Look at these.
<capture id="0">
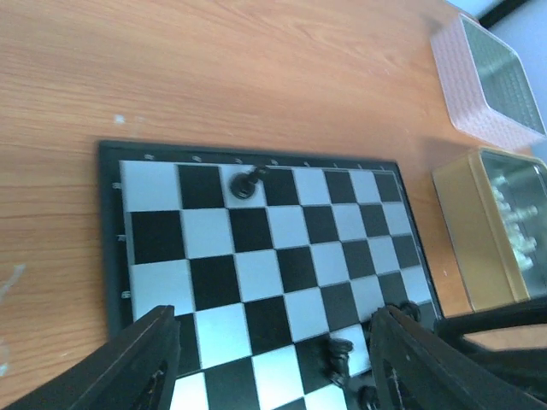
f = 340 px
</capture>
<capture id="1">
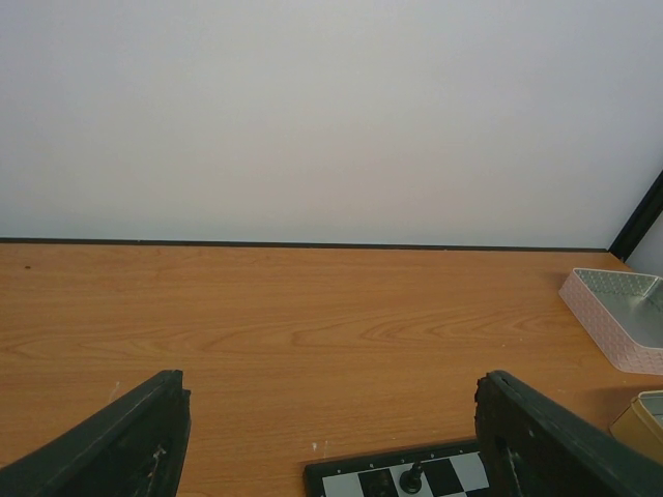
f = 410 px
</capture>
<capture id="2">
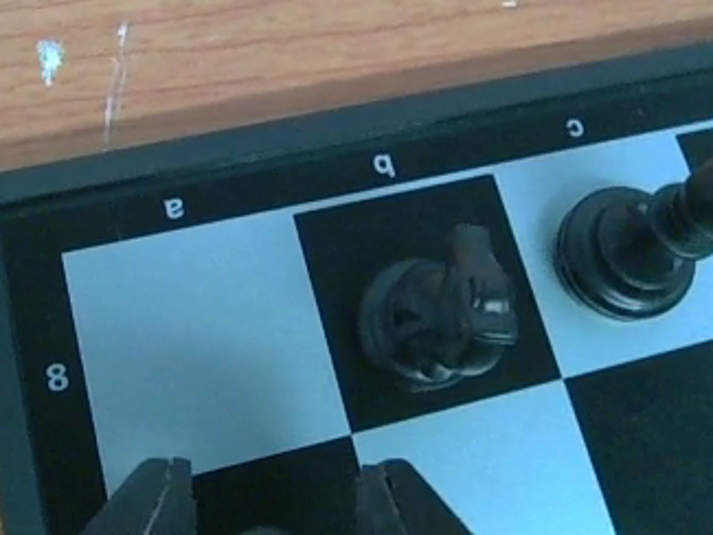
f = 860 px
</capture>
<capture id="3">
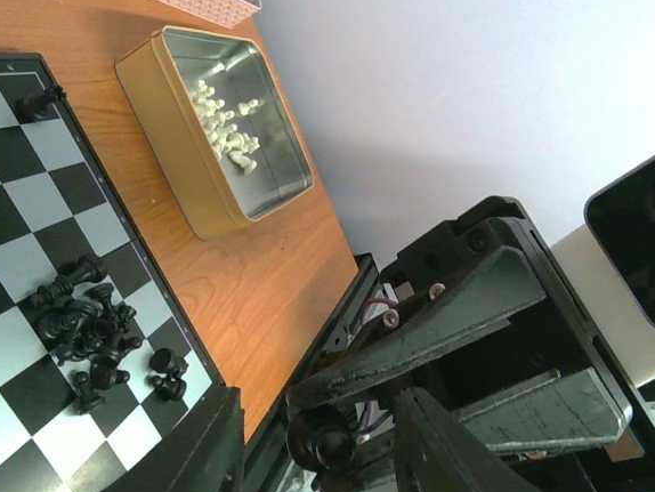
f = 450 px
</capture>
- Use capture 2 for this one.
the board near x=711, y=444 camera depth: 5.0 inches
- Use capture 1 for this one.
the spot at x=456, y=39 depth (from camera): 22.1 inches
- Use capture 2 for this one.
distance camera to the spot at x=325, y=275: 4.8 inches
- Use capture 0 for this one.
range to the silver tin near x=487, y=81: 23.3 inches
